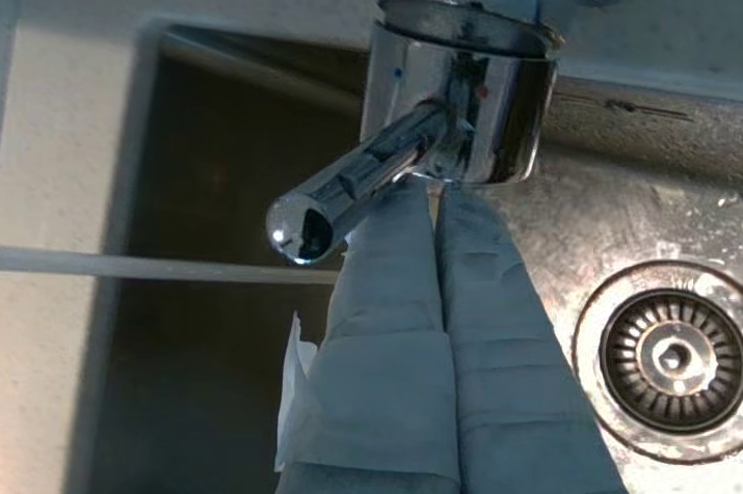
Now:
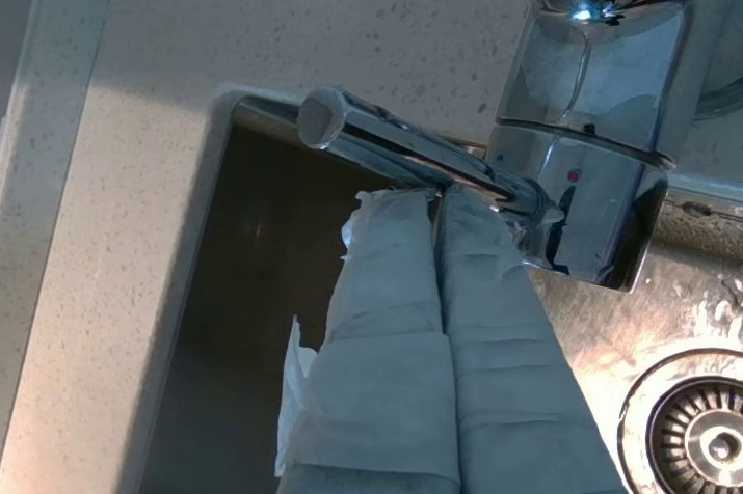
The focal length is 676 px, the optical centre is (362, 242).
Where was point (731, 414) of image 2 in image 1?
[681, 325]
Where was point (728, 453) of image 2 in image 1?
[679, 363]
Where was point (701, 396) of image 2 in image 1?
[652, 309]
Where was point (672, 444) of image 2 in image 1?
[625, 359]
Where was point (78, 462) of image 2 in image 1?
[34, 412]
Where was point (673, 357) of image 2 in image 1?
[622, 273]
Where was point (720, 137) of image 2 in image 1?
[628, 20]
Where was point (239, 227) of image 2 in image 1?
[177, 165]
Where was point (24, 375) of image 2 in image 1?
out of view
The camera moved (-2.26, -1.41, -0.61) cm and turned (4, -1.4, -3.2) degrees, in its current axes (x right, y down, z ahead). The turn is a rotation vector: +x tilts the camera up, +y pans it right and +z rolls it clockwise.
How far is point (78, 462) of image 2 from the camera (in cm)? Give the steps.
In image 1: (34, 412)
Lens distortion: small
With the camera's turn undone = (34, 412) rotated by (-4, 1.4, 3.2) degrees = (38, 442)
Parallax in x = 38 - 78 = -40 px
Pixels from centre = 38 - 362 = -324 px
Depth = (focal length * move right - pixels from centre * move ahead) / parallax = (676 * (-2.26) - (-324) * (-0.61)) / (-40) = (-1527.76 - 197.64) / (-40) = -1725.4 / (-40) = 43.1 cm
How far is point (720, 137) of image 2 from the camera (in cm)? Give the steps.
In image 1: (628, 20)
Lens distortion: small
With the camera's turn undone = (628, 20) rotated by (-4, 1.4, 3.2) degrees = (652, 85)
Parallax in x = 652 - 720 = -68 px
Pixels from centre = 652 - 362 = 290 px
Depth = (focal length * move right - pixels from centre * move ahead) / parallax = (676 * (-2.26) - 290 * (-0.61)) / (-68) = (-1527.76 - (-176.9)) / (-68) = -1350.86 / (-68) = 19.9 cm
